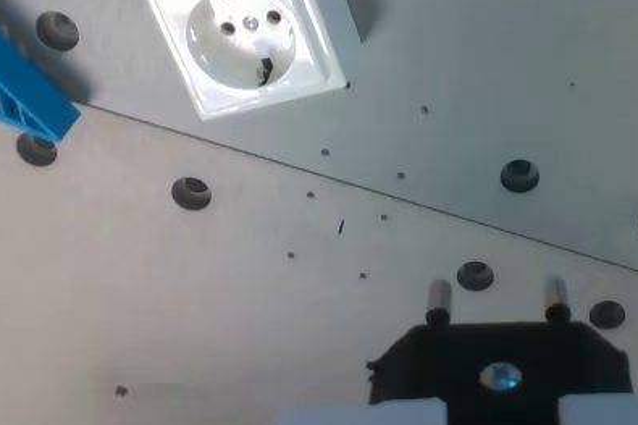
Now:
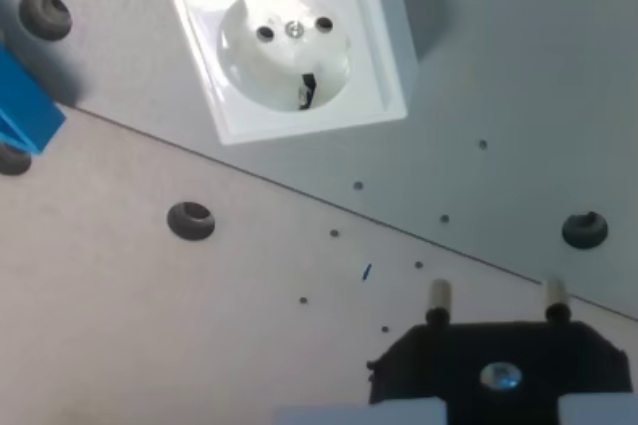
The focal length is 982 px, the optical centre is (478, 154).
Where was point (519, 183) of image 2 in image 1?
[459, 140]
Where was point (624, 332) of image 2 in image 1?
[563, 264]
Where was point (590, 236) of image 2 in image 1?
[526, 182]
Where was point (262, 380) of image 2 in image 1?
[265, 327]
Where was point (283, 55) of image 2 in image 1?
[244, 44]
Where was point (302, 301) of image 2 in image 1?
[290, 256]
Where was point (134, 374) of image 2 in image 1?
[158, 329]
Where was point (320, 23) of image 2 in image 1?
[270, 16]
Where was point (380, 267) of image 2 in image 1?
[352, 221]
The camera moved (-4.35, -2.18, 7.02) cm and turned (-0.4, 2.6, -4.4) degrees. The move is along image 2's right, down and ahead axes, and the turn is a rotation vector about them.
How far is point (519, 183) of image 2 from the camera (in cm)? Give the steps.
Match in image 1: (459, 140)
Lens distortion: small
With the camera's turn undone = (459, 140) rotated by (0.4, -2.6, 4.4) degrees = (416, 130)
Shift in x = 416 - 519 = -103 px
Pixels from centre = 416 - 478 = -62 px
Depth = (focal length × move right - pixels from centre × move ahead) / shift = (982 × (-4.35) - (-62) × 7.02) / (-103) = (-4271.7 - (-435.24)) / (-103) = -3836.46 / (-103) = 37.2 cm
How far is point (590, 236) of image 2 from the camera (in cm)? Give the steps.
Match in image 1: (526, 182)
Lens distortion: small
With the camera's turn undone = (526, 182) rotated by (0.4, -2.6, 4.4) degrees = (479, 177)
Shift in x = 479 - 590 = -111 px
Pixels from centre = 479 - 478 = 1 px
Depth = (focal length × move right - pixels from centre × move ahead) / shift = (982 × (-4.35) - 1 × 7.02) / (-111) = (-4271.7 - 7.02) / (-111) = -4278.72 / (-111) = 38.5 cm
